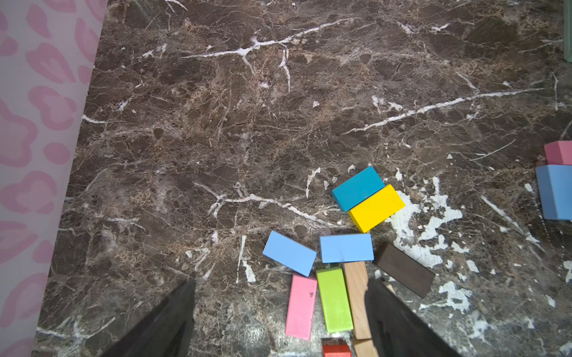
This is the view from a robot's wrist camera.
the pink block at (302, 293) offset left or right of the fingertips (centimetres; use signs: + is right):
2.7
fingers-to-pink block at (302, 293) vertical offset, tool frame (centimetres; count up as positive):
-12.9
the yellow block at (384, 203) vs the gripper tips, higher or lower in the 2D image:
higher
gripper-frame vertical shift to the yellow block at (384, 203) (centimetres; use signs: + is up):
-5.0
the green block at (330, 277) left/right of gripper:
right
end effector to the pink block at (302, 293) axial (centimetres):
8.8
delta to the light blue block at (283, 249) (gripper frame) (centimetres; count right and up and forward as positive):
0.4, -9.5, 11.8
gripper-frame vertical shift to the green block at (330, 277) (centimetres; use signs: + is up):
-11.4
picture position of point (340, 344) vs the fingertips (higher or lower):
lower
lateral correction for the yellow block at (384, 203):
right
